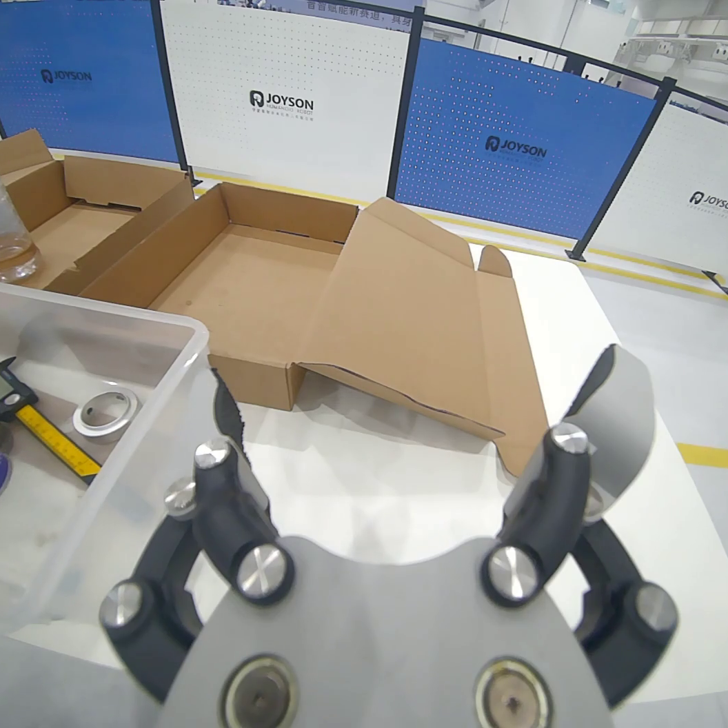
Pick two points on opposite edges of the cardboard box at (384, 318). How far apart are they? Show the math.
Actual span ≈ 48.0 cm
Edge pixels: (130, 251), (531, 358)
Apparent span = √((531 - 130)² + (358 - 251)²) = 415 px
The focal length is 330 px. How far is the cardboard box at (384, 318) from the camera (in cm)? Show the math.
Depth = focal length × actual span / apparent span = 330 × 48.0 / 415 = 38.2 cm
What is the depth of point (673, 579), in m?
0.258
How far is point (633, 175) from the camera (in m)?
2.072
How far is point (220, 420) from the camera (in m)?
0.094
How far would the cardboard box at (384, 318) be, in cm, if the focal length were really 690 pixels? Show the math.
Depth = focal length × actual span / apparent span = 690 × 48.0 / 415 = 79.8 cm
